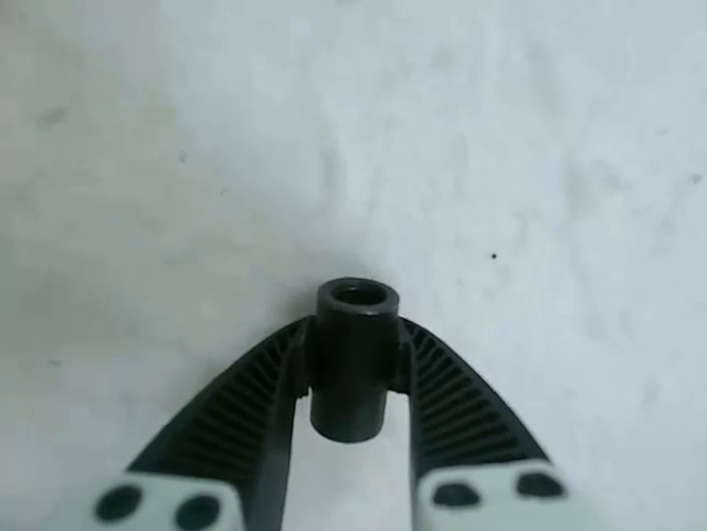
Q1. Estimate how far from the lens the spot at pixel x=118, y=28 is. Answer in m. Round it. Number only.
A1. 0.12

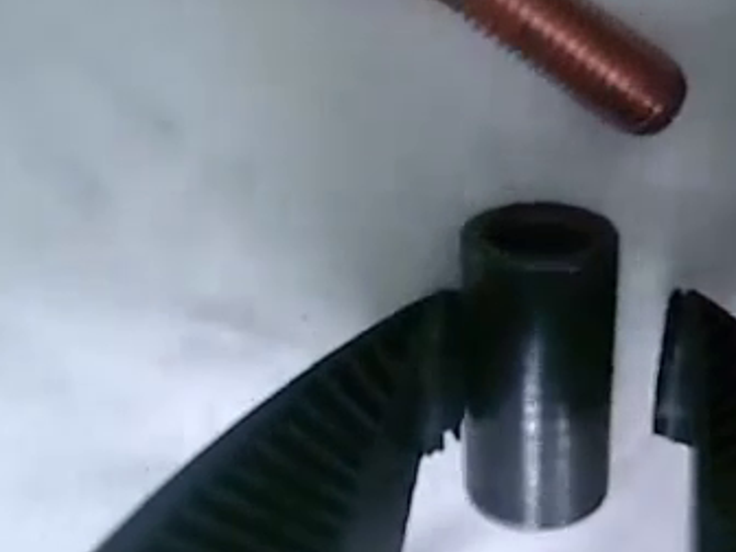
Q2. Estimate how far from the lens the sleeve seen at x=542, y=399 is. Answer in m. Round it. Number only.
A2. 0.12

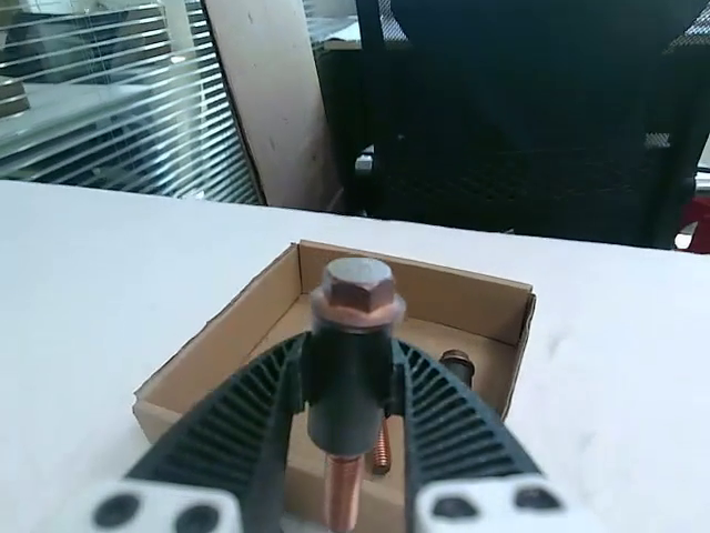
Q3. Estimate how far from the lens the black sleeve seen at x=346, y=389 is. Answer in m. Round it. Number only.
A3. 0.12

